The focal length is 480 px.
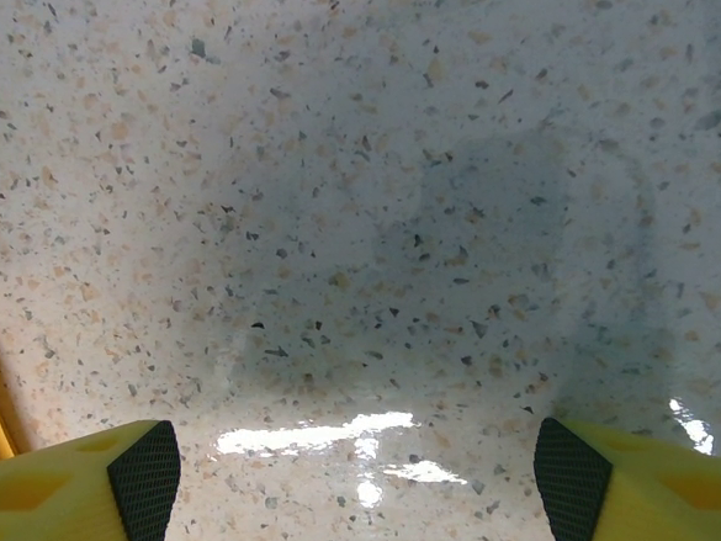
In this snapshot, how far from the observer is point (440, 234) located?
0.316 feet

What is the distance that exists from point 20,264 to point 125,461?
7.8 cm

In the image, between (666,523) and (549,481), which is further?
(549,481)

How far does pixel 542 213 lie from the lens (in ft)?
0.299

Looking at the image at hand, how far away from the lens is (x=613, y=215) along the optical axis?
0.290ft

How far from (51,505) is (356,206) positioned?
70 mm

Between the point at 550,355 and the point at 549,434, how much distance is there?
0.049 ft

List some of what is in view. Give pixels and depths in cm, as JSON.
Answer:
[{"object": "table", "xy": [361, 212], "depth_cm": 9.9}]

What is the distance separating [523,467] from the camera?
0.328 ft

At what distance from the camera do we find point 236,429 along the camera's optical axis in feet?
0.377

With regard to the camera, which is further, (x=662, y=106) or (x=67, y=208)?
(x=67, y=208)

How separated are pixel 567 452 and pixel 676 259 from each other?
0.040 meters

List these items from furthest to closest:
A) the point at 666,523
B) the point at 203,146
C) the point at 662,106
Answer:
the point at 203,146
the point at 662,106
the point at 666,523

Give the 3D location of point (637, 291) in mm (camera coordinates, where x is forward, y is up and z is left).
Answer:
(89, -4, -51)

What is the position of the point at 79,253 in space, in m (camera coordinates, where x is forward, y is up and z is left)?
(0.118, 0.004, 0.070)

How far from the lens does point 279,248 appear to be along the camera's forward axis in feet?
0.344

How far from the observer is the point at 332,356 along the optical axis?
0.106 metres

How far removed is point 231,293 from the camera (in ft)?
0.359
